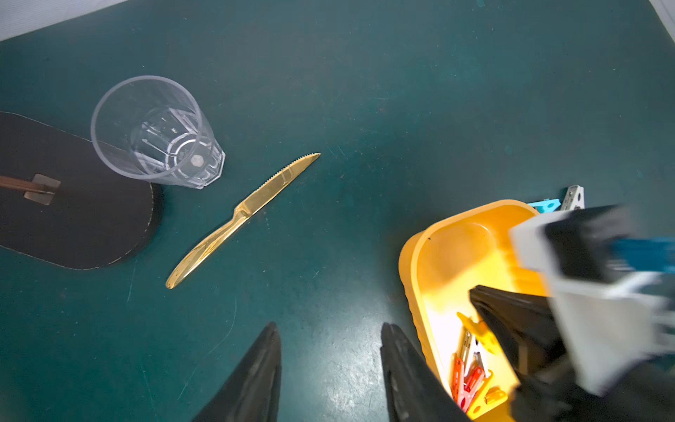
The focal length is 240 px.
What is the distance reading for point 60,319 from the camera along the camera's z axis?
9.53 inches

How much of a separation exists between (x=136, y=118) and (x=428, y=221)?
1.072 ft

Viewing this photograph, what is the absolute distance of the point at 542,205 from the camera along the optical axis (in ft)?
1.038

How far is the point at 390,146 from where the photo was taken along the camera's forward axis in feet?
1.010

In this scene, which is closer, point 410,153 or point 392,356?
point 392,356

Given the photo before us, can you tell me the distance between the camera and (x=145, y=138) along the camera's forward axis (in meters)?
0.234

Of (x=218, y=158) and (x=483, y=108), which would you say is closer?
(x=218, y=158)

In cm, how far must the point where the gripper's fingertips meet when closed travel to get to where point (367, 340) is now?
20.5

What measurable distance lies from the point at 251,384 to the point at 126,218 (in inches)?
10.53

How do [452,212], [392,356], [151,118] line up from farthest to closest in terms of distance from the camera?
[452,212], [151,118], [392,356]

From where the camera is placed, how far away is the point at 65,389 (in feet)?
0.771

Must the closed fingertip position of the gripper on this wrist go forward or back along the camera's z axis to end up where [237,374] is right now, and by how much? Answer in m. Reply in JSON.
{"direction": "back", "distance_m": 0.027}

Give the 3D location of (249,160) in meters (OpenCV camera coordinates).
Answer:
(-0.104, -0.052, 0.285)

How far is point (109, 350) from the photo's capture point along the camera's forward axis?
244 mm

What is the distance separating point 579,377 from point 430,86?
0.312m

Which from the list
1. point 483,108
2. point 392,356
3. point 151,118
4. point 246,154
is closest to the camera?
point 392,356

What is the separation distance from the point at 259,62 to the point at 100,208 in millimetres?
235

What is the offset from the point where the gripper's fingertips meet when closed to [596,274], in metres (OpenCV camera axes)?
(0.129, -0.019, 0.021)

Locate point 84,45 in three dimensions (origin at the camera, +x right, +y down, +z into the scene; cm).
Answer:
(-29.7, -17.9, 27.9)

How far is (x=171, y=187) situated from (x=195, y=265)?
0.088 meters

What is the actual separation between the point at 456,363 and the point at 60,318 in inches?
17.06

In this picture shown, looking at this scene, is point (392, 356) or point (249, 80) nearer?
point (392, 356)

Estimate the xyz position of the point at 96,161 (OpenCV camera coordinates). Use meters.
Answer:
(-0.252, -0.045, 0.248)

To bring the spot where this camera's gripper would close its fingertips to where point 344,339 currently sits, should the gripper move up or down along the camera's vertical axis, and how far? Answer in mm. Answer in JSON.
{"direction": "down", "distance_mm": 93}

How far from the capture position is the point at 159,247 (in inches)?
10.29

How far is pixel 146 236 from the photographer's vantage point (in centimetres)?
24.9

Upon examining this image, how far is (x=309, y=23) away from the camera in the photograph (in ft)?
1.039
